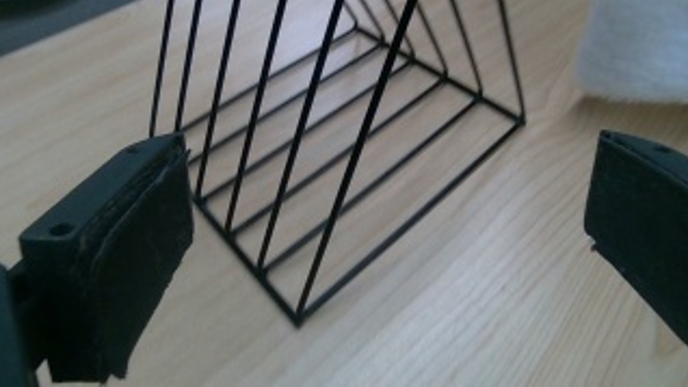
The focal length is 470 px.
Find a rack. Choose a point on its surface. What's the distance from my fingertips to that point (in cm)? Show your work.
Where the fingertips would meet: pixel (377, 158), depth: about 11.4 cm
Rack: pixel (338, 135), depth: about 31.0 cm
Forward = object depth - fingertip depth = 31.0 - 11.4 = 19.6 cm
Right of the fingertips: about -0.9 cm
Down from the fingertips: about -0.3 cm
Distance = sqrt(forward^2 + right^2 + down^2) = sqrt(19.6^2 + (-0.9)^2 + (-0.3)^2) = 19.6 cm
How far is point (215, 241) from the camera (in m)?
0.261
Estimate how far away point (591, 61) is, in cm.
29.0
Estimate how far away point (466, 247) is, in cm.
24.9
